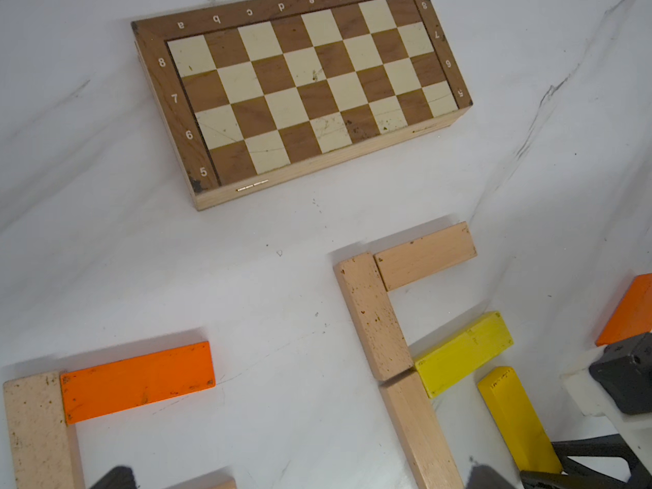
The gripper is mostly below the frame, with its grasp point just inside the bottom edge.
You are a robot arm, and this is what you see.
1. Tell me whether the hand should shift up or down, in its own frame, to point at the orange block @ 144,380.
The gripper should go down.
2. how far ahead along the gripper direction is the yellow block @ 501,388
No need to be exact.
Something like 15 cm.
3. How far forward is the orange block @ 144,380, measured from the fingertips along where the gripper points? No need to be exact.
11 cm in the pointing direction.
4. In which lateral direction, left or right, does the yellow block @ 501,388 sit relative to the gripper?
Confirmed: right.
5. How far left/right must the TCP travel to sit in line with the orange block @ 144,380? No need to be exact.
From here, 10 cm to the left.
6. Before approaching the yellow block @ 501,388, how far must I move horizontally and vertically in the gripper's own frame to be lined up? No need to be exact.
Go 16 cm to the right and 10 cm down.
